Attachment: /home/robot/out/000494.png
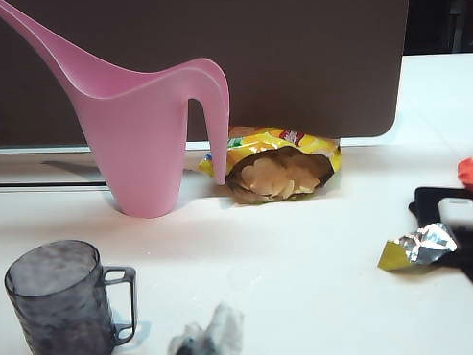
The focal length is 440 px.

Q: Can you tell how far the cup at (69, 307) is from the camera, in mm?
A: I'd estimate 359 millimeters.
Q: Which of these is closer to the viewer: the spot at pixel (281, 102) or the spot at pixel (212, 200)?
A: The spot at pixel (212, 200) sits closer.
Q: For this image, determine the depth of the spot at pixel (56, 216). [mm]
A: It's about 645 millimeters away.
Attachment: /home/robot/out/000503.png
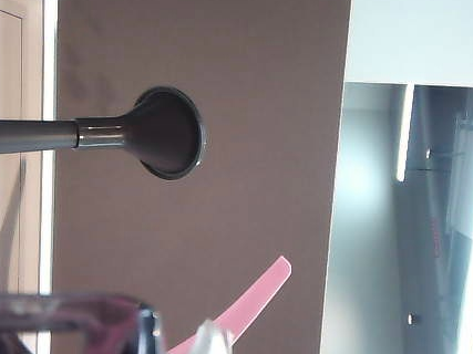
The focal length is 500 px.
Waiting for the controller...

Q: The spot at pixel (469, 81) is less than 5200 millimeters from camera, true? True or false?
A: True.
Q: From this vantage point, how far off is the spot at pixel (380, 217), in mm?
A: Approximately 4397 millimeters.
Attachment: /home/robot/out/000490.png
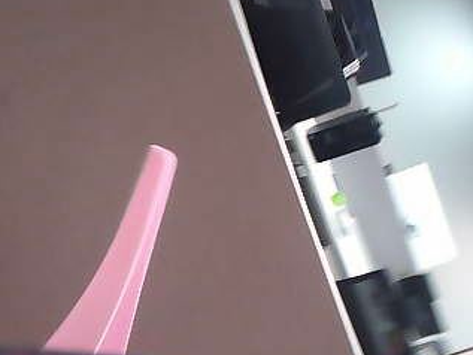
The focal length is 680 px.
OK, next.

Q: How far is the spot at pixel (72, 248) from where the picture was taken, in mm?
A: The depth is 634 millimeters.
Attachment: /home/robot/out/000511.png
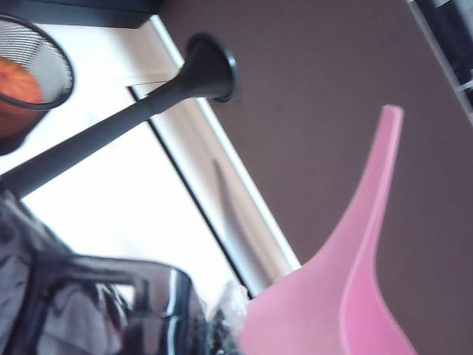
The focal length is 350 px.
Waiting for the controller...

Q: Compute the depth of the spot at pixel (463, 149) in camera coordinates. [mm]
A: 459 millimeters from the camera.
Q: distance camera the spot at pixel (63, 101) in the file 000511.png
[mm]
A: About 316 millimeters.
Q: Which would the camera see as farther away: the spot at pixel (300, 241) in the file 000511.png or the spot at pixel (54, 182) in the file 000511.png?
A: It would be the spot at pixel (300, 241) in the file 000511.png.
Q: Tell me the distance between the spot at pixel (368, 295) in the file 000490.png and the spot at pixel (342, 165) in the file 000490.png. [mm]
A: Roughly 846 millimeters in a straight line.
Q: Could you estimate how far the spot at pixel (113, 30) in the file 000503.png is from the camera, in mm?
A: Roughly 574 millimeters from the viewpoint.
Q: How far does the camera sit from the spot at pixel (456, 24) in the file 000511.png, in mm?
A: 3090 millimeters from the camera.
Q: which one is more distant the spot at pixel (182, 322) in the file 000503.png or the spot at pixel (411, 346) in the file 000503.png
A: That's the spot at pixel (411, 346) in the file 000503.png.
